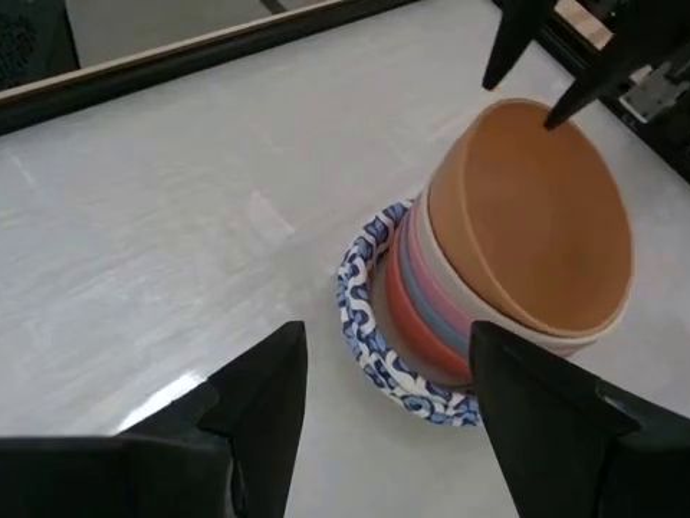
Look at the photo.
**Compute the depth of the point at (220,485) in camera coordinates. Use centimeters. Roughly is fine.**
Approximately 6cm

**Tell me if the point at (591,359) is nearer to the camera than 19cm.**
Nope

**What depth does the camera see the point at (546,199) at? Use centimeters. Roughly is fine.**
Approximately 33cm

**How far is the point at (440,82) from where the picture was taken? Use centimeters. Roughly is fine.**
Approximately 60cm

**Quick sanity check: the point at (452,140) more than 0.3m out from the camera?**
Yep

